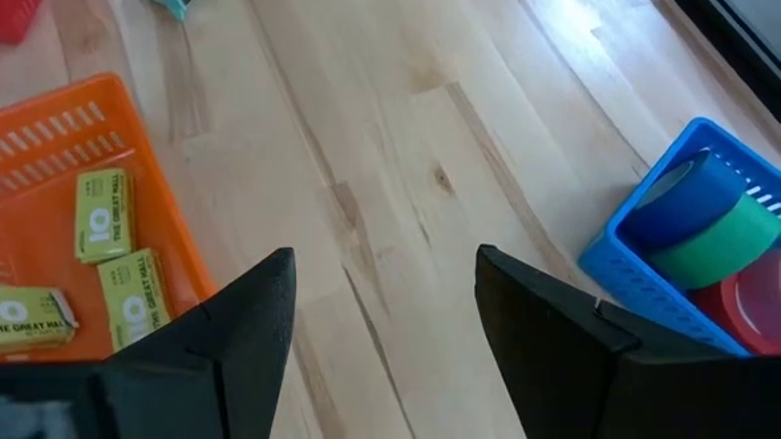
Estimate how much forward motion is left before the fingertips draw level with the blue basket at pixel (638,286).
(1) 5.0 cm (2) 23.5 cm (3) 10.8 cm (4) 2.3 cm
3
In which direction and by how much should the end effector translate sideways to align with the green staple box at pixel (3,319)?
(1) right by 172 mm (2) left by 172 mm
2
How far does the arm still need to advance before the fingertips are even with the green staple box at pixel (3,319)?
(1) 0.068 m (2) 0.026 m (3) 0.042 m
1
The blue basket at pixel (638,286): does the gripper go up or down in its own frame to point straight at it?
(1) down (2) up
1
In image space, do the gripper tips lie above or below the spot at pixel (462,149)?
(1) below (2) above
1
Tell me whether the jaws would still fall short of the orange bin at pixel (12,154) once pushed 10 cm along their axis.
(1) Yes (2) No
1
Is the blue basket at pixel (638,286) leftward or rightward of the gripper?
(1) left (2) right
2
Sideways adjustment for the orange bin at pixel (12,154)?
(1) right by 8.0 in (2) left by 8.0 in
2
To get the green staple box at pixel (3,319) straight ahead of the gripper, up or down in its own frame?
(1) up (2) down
2
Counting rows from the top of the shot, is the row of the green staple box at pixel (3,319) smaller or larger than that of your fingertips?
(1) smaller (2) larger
2
